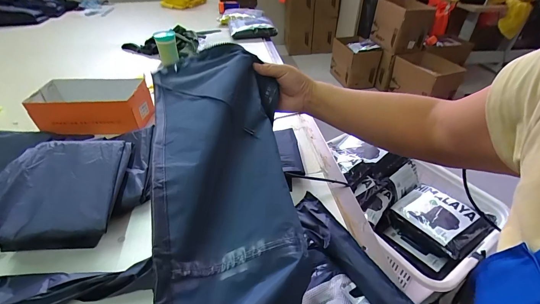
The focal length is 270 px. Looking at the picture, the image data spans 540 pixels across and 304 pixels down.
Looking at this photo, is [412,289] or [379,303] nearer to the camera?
[379,303]

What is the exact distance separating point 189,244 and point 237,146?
0.400ft

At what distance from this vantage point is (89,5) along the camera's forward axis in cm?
200.5

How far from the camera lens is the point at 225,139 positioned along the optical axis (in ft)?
1.001

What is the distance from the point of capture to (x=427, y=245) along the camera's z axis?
51.77 inches

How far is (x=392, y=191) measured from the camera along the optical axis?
1.381m

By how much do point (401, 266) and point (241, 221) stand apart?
100.1cm

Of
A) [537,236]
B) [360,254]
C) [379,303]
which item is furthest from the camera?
[360,254]

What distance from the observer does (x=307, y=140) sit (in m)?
0.825

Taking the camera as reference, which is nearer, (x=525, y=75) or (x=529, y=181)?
(x=529, y=181)

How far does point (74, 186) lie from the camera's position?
0.567m

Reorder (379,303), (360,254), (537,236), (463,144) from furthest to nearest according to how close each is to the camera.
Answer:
(360,254) → (379,303) → (463,144) → (537,236)

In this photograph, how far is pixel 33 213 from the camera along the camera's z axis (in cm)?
50.6

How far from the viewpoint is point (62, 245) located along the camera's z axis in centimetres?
51.8

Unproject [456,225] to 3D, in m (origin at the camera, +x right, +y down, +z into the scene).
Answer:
(0.799, 0.313, 1.170)

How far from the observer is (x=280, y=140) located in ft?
2.394

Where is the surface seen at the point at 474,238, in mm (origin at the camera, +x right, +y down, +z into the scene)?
(842, 357, 1124)

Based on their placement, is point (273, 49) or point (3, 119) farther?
point (273, 49)

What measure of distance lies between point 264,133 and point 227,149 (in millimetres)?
71

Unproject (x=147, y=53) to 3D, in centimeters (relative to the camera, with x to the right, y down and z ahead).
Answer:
(-58.1, -46.8, 129.9)

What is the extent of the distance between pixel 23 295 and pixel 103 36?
1.302 meters

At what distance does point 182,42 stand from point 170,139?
1.169 metres

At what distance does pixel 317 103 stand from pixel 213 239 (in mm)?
311
